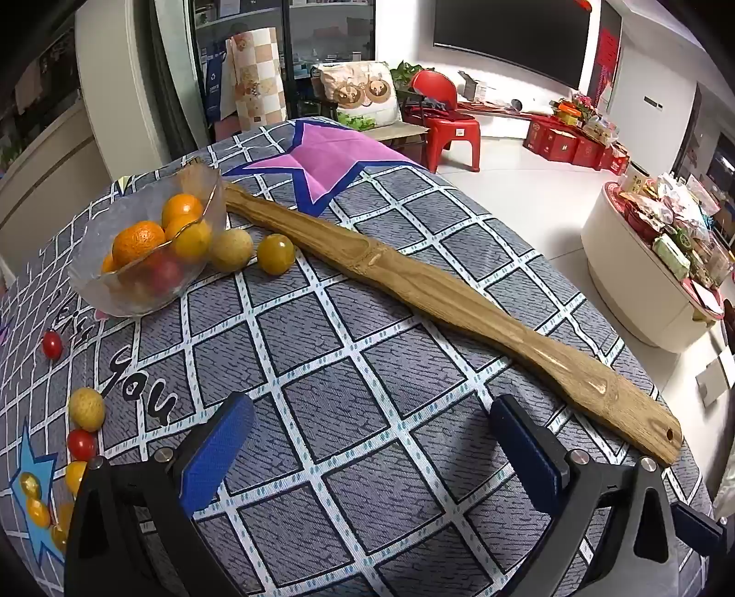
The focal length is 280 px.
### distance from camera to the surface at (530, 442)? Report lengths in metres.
0.07 metres

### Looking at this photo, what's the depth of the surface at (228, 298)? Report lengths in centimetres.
14 centimetres

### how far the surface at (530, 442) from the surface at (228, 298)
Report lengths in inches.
6 inches

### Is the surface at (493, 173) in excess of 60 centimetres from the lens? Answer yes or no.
Yes

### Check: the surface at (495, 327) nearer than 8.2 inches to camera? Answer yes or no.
Yes

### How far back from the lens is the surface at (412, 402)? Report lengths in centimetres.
11 centimetres

